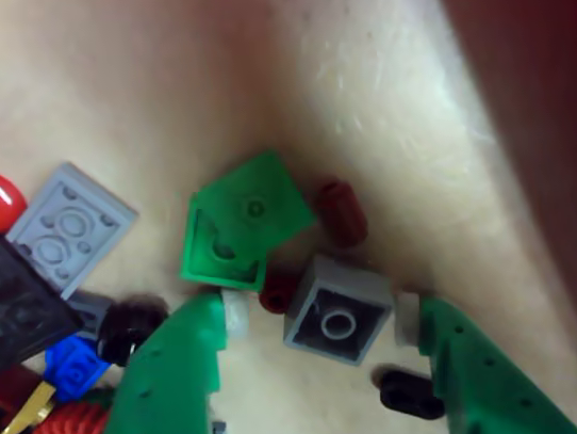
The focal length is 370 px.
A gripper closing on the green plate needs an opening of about 3 cm.
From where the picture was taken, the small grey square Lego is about 11 cm away.
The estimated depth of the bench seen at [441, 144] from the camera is 11 cm.
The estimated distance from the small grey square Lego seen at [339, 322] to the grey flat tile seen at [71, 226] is 9 cm.
